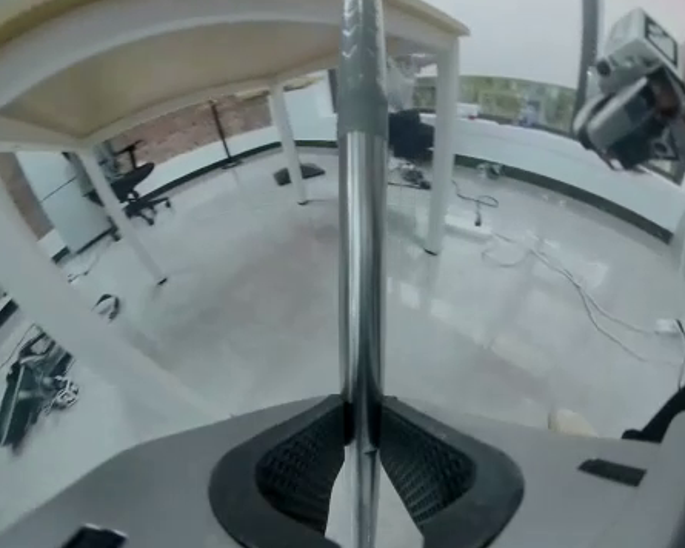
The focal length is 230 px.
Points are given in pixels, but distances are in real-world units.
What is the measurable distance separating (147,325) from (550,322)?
1422mm

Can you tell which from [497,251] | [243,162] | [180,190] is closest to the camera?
[497,251]

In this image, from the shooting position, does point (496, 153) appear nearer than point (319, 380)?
No

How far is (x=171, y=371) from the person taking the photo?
594mm

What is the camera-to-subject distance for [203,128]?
98.44 inches

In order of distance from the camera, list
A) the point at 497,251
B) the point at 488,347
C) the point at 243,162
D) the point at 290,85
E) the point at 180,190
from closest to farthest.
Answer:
the point at 488,347 < the point at 497,251 < the point at 290,85 < the point at 180,190 < the point at 243,162

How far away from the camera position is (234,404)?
1.674ft

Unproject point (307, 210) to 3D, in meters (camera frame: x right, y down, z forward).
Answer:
(-0.205, -0.370, 1.323)

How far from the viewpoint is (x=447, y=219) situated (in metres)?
1.018

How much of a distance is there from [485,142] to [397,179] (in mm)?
822

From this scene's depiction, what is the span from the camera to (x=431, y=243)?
0.854 metres

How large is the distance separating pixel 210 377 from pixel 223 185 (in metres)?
2.049

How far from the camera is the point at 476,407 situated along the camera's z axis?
428mm

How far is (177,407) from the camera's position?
0.506 meters

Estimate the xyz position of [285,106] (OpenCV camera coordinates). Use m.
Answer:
(-0.301, -0.870, 1.066)

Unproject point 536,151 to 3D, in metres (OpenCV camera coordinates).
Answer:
(1.392, -0.923, 1.285)

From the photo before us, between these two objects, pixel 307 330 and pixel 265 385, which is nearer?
pixel 265 385

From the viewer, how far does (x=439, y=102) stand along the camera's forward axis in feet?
1.790

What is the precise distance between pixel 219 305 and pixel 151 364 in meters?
0.309

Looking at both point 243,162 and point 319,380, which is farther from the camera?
point 243,162

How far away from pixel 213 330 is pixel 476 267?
94.9 centimetres

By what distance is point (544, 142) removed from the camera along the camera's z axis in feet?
3.979

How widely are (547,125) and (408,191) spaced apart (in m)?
1.384
